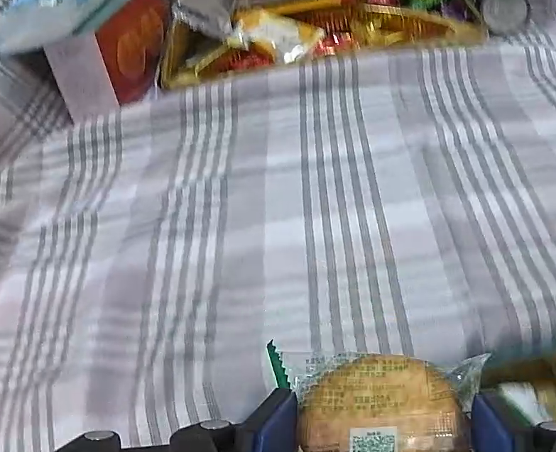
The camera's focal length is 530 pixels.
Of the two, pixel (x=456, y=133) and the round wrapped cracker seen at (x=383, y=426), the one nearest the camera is the round wrapped cracker seen at (x=383, y=426).
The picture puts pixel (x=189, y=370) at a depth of 25.6 centimeters.
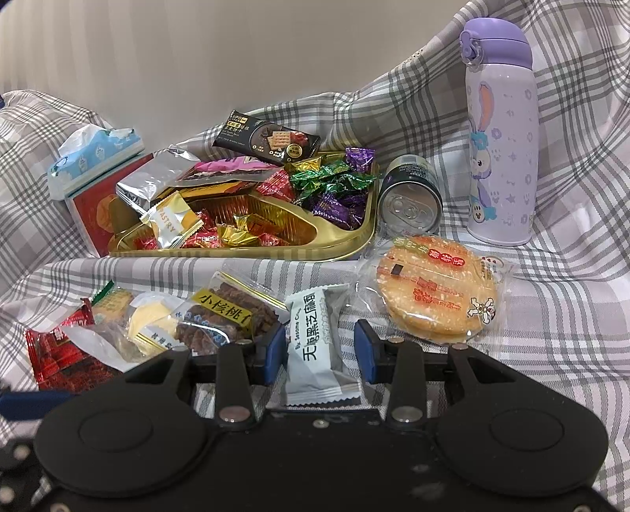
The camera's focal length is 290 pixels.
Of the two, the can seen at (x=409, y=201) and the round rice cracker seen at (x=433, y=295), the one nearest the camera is the round rice cracker.
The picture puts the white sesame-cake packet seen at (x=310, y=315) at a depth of 13.9 centimeters.
